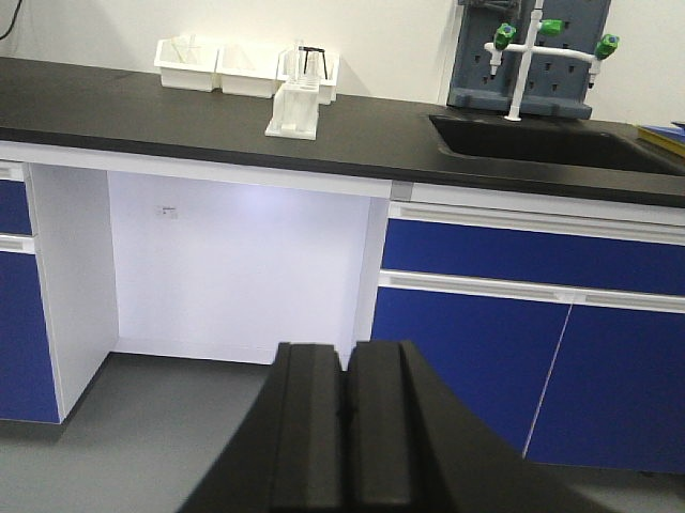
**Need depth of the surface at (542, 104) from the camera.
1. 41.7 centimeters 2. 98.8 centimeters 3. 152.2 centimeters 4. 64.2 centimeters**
3

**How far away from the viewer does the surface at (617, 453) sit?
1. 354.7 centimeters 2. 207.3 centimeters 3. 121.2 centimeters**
3

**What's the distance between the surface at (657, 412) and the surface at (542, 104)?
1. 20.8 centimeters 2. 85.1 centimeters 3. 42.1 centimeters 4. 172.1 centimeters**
2

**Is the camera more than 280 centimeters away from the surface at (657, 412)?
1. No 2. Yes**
1

